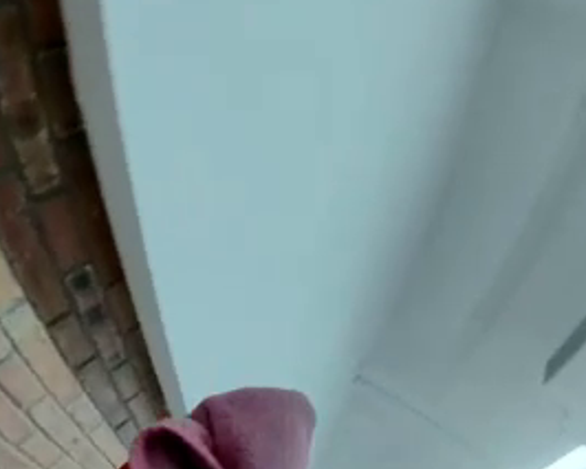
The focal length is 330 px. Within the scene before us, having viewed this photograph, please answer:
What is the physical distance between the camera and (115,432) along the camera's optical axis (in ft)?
1.991

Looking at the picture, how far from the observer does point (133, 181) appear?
0.354 meters

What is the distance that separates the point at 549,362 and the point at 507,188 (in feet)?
3.523

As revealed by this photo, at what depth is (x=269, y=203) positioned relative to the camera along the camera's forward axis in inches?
23.27

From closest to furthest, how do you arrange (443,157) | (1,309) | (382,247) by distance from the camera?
(1,309) → (382,247) → (443,157)

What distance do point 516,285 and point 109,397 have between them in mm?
2083

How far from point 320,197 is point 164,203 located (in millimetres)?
405

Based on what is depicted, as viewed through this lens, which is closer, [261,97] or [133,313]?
[261,97]

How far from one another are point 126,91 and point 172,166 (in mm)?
102

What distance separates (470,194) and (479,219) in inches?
5.54

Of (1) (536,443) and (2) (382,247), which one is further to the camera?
(1) (536,443)

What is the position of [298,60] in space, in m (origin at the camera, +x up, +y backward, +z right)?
(0.260, -0.512, 0.012)

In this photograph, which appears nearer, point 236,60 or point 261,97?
point 236,60

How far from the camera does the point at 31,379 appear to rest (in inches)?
16.20

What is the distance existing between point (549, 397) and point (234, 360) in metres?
2.233

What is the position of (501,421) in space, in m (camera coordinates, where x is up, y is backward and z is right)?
(-1.225, -2.011, 1.588)

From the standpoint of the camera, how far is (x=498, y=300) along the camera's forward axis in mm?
1879

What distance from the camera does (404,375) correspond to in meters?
2.437

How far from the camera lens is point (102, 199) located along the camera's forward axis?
46.5 centimetres

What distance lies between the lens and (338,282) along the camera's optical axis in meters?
1.073

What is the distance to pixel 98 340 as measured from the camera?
516 millimetres

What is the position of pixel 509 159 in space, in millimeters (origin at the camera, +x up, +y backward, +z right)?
(436, -1663, 1085)

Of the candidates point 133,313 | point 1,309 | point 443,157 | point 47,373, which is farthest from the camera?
point 443,157
